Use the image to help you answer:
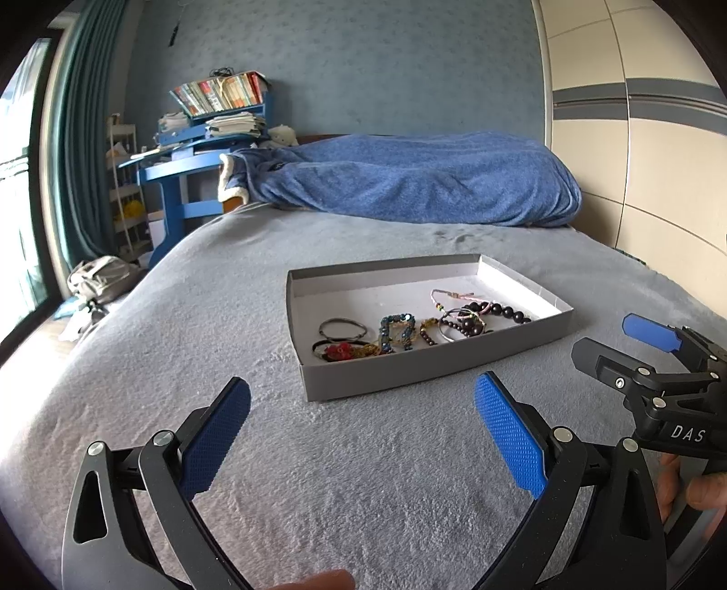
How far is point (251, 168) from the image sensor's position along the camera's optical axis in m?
0.848

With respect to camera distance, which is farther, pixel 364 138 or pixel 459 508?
pixel 364 138

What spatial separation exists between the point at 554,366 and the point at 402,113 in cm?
172.3

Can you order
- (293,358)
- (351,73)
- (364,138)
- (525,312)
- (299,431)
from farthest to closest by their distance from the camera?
(351,73) > (364,138) > (525,312) > (293,358) > (299,431)

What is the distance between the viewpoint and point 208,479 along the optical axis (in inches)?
2.57

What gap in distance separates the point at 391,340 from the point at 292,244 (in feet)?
1.239

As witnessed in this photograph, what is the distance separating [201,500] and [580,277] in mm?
647

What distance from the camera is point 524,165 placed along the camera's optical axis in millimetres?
845

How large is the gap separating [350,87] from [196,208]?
123.3 cm

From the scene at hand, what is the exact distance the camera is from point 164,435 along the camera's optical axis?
0.063 metres

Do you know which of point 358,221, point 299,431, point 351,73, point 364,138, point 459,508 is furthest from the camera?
point 351,73

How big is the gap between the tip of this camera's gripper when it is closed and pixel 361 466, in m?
0.068

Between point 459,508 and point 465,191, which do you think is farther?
point 465,191

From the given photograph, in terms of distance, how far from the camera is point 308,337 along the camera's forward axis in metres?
0.267

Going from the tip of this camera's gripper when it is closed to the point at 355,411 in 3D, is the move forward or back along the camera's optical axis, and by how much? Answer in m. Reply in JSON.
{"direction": "forward", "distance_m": 0.059}

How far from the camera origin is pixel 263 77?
1.194 metres

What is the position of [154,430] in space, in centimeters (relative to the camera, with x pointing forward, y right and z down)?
(14.6, -15.4, 9.7)

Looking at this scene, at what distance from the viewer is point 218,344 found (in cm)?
25.0

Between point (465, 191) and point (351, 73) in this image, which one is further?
point (351, 73)

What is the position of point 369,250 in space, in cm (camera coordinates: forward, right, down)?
(52.5, 1.1, -9.4)

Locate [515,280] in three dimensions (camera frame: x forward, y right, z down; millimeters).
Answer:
(344, 209, -27)

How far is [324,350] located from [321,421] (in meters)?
0.074

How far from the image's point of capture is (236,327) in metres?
0.281

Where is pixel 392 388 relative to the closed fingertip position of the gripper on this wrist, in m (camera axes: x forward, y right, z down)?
(0.081, 0.023, 0.035)

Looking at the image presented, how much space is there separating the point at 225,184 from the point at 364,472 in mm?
976

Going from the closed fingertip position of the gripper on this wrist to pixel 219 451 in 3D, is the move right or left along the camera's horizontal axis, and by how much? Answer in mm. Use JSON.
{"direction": "left", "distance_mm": 49}

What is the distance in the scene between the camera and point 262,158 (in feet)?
3.179
